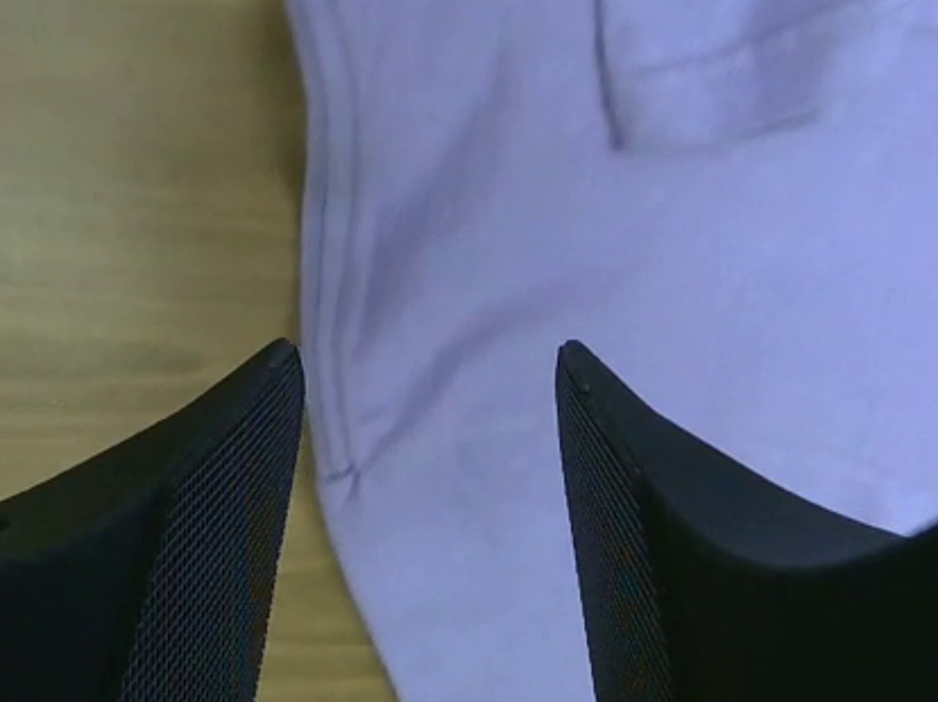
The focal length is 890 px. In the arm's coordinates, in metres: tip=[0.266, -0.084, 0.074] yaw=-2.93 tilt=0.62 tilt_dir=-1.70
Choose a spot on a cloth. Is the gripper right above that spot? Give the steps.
Cloth: at (739, 39)
Spot straight below the gripper: (372, 253)
Offset right in the image ≈ 0.088 m
Offset up in the image ≈ 0.048 m
Image right, in the arm's axes = (cos(yaw), sin(yaw)) = (cos(-2.93), sin(-2.93)) = (-0.978, -0.210)
Image up, in the arm's axes = (-sin(yaw), cos(yaw)) = (0.210, -0.978)
Move = offset right × image right + offset up × image up = 0.088 × (-0.978, -0.210) + 0.048 × (0.210, -0.978) = (-0.076, -0.065) m
Goal = tip + move = (0.266, -0.084) + (-0.076, -0.065) = (0.190, -0.149) m
Distance to move = √((-0.076)² + (-0.065)²) = 0.100 m
Lined up (within 0.02 m)? 0.100 ≥ 0.02, so no
